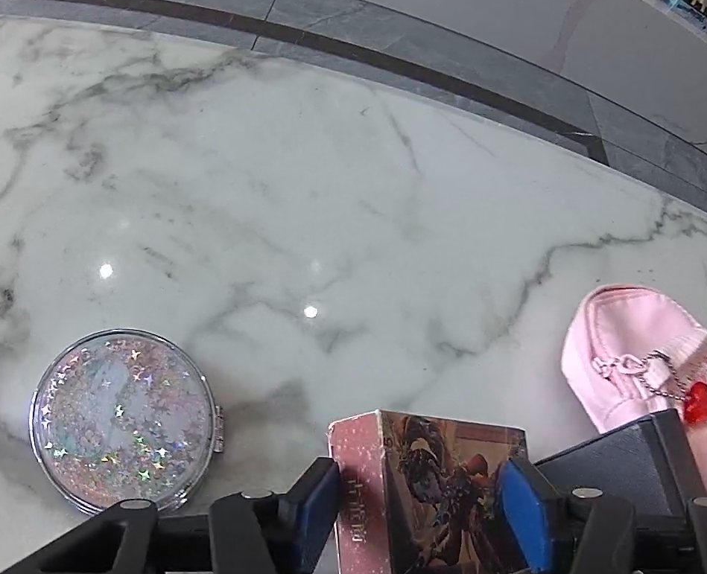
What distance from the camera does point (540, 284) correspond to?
0.968ft

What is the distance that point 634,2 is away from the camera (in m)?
1.06

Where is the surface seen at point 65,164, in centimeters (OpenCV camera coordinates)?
(-14.3, -6.2, 24.4)

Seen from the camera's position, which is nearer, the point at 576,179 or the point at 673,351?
the point at 673,351

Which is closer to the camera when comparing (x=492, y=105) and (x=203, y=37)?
(x=203, y=37)

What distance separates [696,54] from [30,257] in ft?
4.84

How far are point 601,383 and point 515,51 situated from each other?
1.22 metres

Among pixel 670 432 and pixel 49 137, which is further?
pixel 49 137

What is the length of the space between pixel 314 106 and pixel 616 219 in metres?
0.22

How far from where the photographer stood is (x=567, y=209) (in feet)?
1.11

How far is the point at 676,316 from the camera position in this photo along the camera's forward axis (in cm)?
24.7

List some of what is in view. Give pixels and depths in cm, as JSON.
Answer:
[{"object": "tabletop", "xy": [349, 199], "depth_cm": 28.4}, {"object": "box", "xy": [431, 505], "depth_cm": 13.6}, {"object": "compact", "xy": [122, 426], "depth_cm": 18.1}]

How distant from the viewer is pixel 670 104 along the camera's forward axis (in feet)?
4.19

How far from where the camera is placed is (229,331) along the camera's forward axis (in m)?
0.23

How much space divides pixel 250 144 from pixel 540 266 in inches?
6.81

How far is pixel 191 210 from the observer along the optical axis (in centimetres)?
25.2

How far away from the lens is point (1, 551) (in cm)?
15.4

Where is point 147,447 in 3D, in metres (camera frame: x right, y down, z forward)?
(-0.074, 0.054, 0.181)
